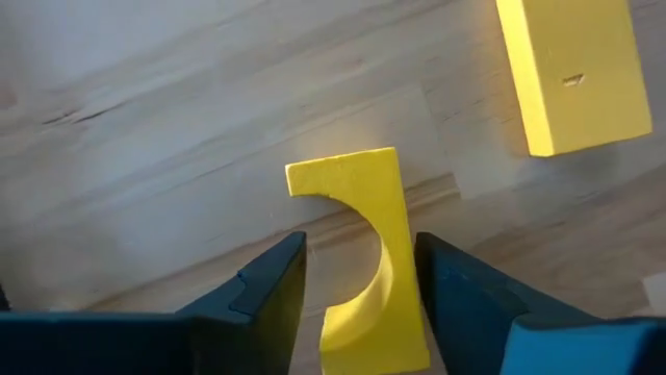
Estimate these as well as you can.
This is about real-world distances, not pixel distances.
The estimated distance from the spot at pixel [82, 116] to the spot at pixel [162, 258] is 60 mm.
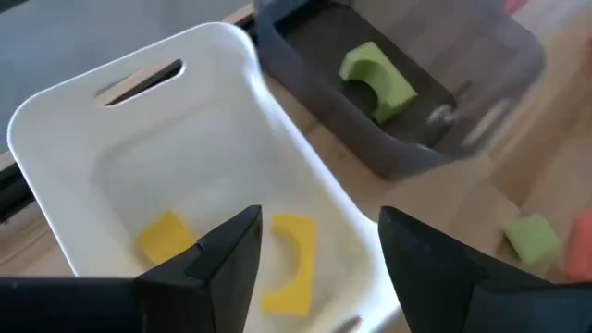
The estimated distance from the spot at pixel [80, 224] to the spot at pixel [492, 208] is 312 mm.
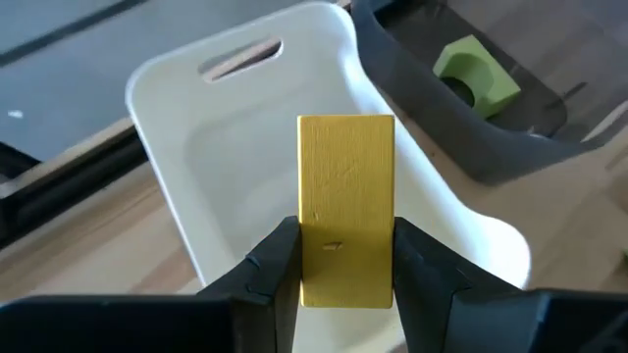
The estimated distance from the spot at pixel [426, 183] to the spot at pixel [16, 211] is 271 mm.
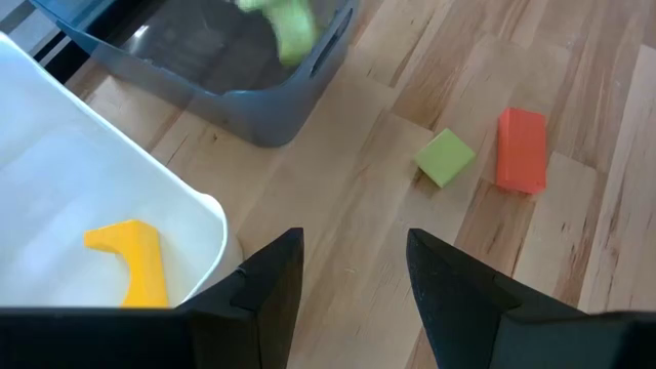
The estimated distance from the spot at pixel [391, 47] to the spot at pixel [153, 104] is 201 mm.
